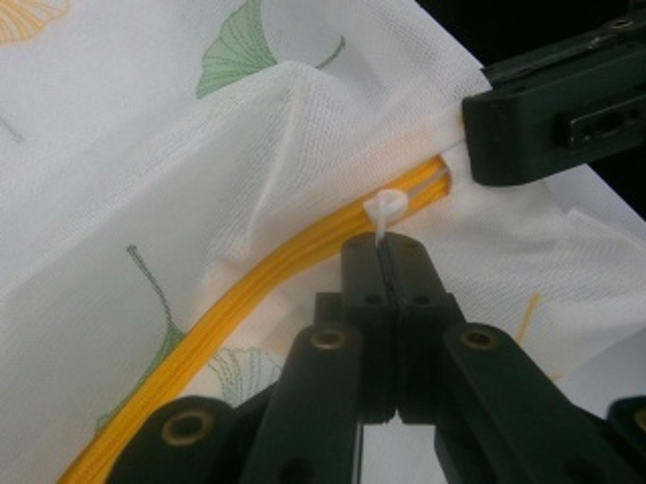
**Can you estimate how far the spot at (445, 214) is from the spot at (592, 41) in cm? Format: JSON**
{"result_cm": 6.0}

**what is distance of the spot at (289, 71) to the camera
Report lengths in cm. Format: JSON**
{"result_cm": 11.5}

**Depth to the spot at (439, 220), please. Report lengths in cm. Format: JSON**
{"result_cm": 13.0}

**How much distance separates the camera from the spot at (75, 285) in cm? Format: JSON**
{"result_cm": 10.5}

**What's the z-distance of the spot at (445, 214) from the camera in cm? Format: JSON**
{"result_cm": 12.9}

